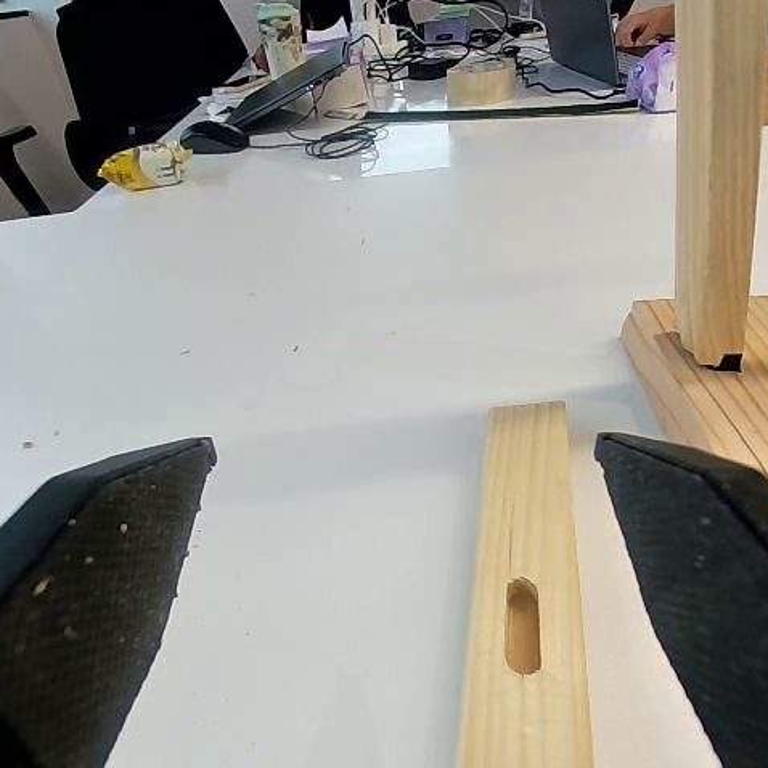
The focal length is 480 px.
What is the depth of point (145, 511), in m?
0.074
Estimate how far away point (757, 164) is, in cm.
18.2
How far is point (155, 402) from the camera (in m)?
0.279
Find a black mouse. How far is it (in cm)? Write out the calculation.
Location: (209, 137)
Edge pixels: (180, 137), (248, 137)
Apparent size = 248 - 180 = 68 px
Real size: about 10.2 cm
Distance from the camera = focal length * real size / apparent size = 480 * 10.2 / 68 = 72.0 cm
